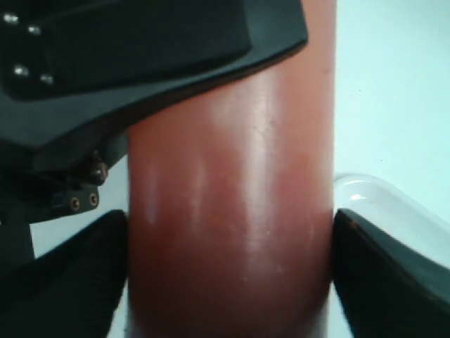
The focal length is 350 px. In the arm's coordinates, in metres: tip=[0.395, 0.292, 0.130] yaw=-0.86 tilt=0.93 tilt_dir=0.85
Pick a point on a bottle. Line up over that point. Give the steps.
Bottle: at (232, 210)
Where the gripper would land: (229, 251)
Offset right in the picture: about 0.007 m
Offset up in the picture: about -0.004 m
Picture right, in the arm's axes = (cos(yaw), sin(yaw)) = (cos(-0.86), sin(-0.86)) = (0.652, -0.758)
Picture up, in the arm's axes = (-sin(yaw), cos(yaw)) = (0.758, 0.652)
Move = offset right * picture right + offset up * picture up = 0.007 * (0.652, -0.758) + (-0.004) * (0.758, 0.652) = (0.002, -0.008) m
New position = tip + move = (0.395, 0.292) + (0.002, -0.008) = (0.397, 0.284) m
Distance to move = sqrt(0.002^2 + (-0.008)^2) = 0.008 m
Lined up to begin with (within 0.02 m)? 0.008 < 0.02, so yes
